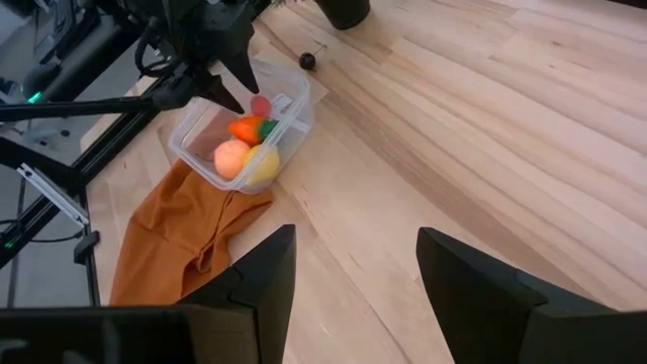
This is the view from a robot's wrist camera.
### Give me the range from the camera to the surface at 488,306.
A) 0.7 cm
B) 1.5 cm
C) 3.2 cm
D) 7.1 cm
D

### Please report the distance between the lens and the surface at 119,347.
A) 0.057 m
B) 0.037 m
B

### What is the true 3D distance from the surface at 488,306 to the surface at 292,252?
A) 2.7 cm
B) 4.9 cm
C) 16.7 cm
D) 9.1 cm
B

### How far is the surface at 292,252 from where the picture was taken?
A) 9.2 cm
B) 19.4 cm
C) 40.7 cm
A

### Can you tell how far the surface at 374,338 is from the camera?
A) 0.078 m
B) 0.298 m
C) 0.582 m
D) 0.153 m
B

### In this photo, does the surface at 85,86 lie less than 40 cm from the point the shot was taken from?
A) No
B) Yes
A

